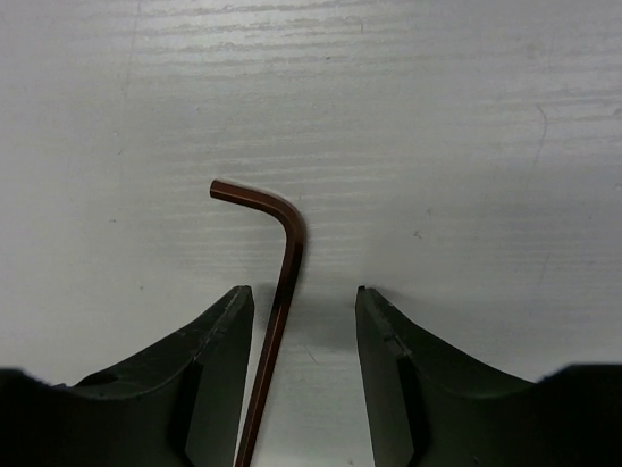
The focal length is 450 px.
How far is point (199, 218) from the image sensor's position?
154 mm

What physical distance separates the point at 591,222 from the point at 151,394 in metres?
0.132

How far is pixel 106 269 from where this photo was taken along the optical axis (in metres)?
0.164

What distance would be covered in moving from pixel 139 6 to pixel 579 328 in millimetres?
173

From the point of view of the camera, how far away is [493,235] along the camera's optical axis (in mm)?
140

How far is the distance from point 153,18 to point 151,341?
11.3 cm

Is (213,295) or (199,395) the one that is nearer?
(199,395)

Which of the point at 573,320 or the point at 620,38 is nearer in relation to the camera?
the point at 620,38

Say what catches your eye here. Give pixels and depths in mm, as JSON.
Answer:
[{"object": "dark L-shaped hex key", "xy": [278, 294], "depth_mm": 155}]

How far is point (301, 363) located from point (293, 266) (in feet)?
0.120

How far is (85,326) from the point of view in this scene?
172mm

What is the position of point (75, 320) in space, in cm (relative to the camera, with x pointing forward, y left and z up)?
(17.2, 9.2, -3.4)

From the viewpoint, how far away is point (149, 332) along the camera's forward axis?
16.8cm

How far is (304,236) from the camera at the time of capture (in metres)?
0.149

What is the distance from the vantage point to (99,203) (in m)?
0.158

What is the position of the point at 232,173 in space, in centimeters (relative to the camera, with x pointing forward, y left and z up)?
(14.8, 2.6, 2.0)

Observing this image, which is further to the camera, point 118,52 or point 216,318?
point 118,52

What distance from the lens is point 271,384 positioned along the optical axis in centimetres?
16.5
